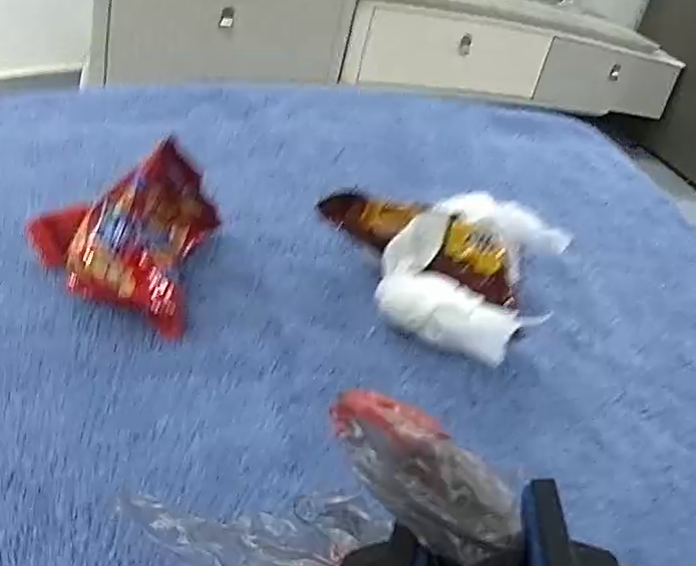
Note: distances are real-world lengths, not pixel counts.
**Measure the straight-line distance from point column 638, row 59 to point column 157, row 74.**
About 1.471 metres

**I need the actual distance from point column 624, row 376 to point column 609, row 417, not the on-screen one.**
About 0.035 metres

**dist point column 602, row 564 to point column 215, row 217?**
About 0.263 metres

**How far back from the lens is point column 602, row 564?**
About 0.086 metres

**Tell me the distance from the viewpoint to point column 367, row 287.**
About 0.318 metres

